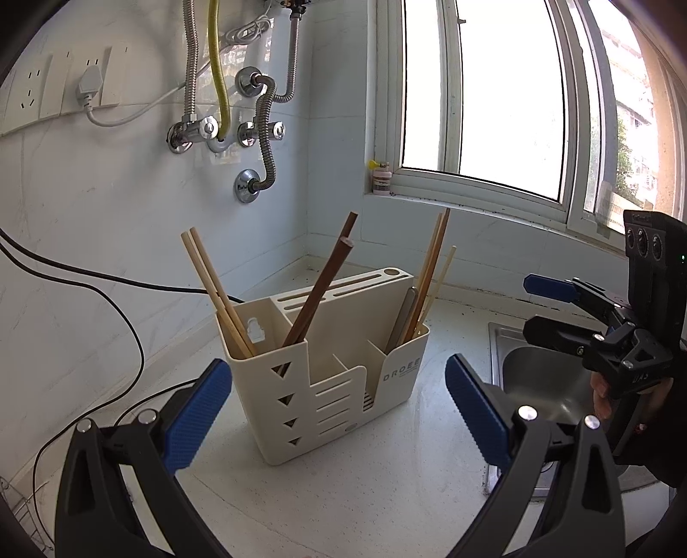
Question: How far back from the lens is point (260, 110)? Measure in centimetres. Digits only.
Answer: 32.3

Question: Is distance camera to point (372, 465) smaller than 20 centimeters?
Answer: Nope.

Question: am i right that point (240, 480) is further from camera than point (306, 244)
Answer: Nope.

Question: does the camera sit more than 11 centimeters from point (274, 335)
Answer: Yep.

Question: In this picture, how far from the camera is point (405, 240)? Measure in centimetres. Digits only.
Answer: 58.9

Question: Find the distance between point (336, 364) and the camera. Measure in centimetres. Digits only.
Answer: 26.6

